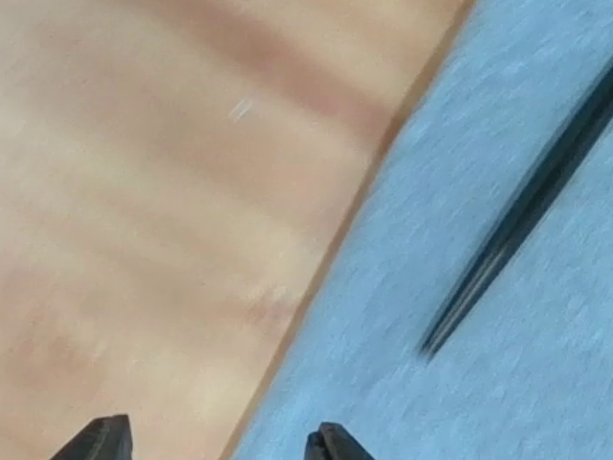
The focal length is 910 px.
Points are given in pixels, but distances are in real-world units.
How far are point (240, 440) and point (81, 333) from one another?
2.41 inches

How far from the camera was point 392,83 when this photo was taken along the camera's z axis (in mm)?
274

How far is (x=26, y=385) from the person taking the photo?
0.902 ft

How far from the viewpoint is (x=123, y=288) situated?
0.899ft

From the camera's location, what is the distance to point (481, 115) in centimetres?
27.7

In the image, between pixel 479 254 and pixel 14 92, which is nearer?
pixel 14 92

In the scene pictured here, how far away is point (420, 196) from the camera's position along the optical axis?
0.28 meters

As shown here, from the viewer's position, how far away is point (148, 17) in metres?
0.26

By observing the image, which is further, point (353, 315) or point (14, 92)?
point (353, 315)

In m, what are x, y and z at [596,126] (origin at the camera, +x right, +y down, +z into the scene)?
(0.084, -0.030, 0.282)

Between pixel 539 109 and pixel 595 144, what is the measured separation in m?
0.02

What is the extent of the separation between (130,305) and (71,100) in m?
0.06

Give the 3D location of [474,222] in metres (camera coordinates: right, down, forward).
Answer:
(0.050, -0.002, 0.282)

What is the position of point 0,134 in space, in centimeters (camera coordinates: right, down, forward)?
(-9.0, -2.8, 26.3)

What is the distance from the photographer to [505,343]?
0.951ft

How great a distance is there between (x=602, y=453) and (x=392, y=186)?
4.45 inches

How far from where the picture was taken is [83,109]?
10.41 inches

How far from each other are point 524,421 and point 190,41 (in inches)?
6.19

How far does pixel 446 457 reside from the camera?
294mm

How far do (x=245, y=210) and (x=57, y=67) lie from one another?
0.07m
